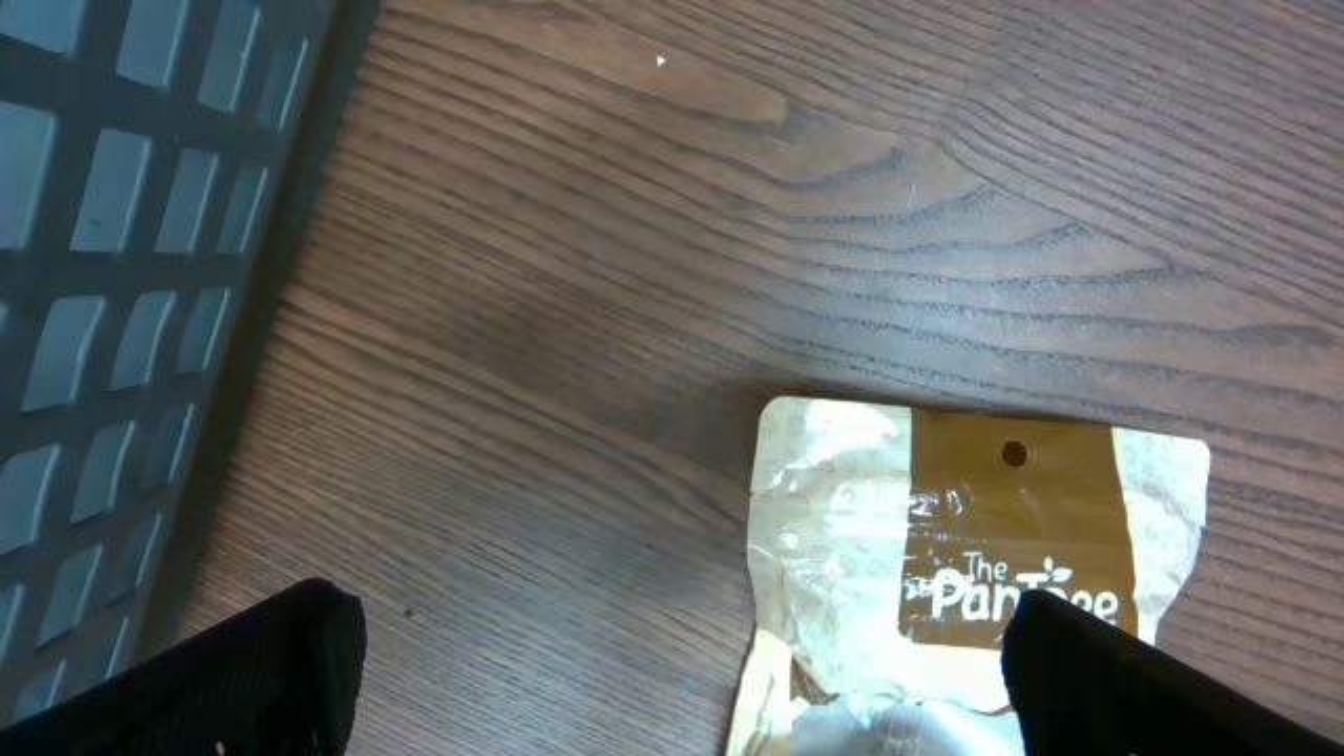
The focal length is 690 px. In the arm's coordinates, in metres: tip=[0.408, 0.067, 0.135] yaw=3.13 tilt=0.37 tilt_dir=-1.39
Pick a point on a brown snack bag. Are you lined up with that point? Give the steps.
Brown snack bag: pixel (931, 513)
Spot straight below the gripper: (701, 439)
Offset right in the image ≈ 0.066 m
Offset up in the image ≈ -0.011 m
Image right, in the arm's axes = (cos(yaw), sin(yaw)) = (cos(3.13), sin(3.13)) = (-1.000, 0.012)
Image up, in the arm's axes = (-sin(yaw), cos(yaw)) = (-0.012, -1.000)
Move = offset right * image right + offset up * image up = 0.066 * (-1.000, 0.012) + (-0.011) * (-0.012, -1.000) = (-0.066, 0.012) m
Goal = tip + move = (0.408, 0.067) + (-0.066, 0.012) = (0.342, 0.079) m
Length of the move = sqrt((-0.066)^2 + 0.012^2) = 0.067 m
Lined up (within 0.02 m)? 0.067 >= 0.02, so no
